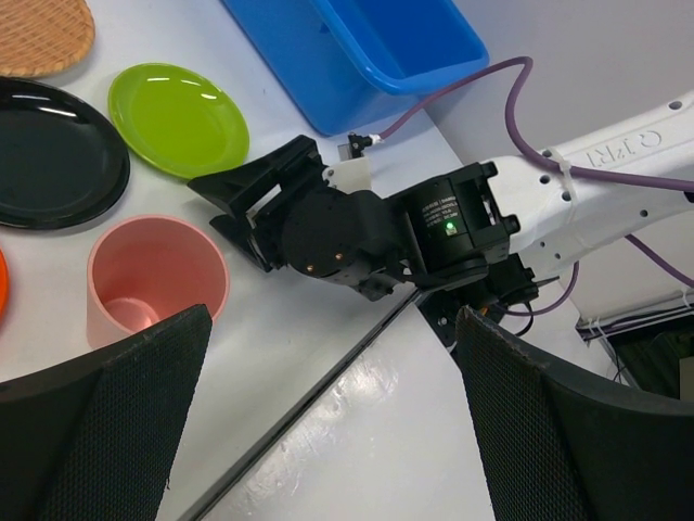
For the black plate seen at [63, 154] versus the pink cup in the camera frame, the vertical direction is up.
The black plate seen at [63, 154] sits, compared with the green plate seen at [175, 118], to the left in the photo.
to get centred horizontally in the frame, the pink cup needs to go right.
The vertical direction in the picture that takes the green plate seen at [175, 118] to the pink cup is down.
